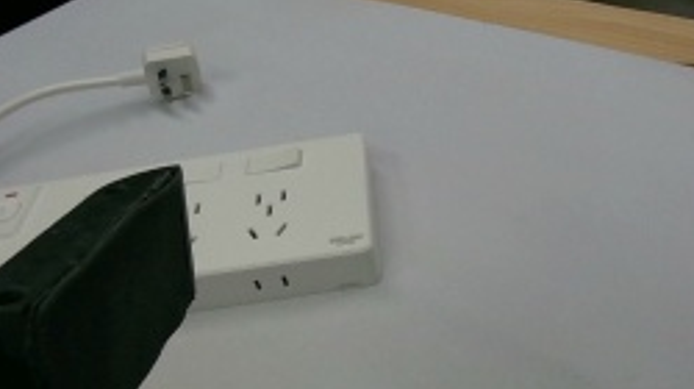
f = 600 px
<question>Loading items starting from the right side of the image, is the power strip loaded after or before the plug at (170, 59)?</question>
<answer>before</answer>
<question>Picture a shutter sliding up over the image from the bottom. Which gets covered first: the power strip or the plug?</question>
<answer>the power strip</answer>
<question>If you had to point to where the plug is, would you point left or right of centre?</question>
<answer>left</answer>
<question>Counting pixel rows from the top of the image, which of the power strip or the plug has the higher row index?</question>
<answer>the power strip</answer>
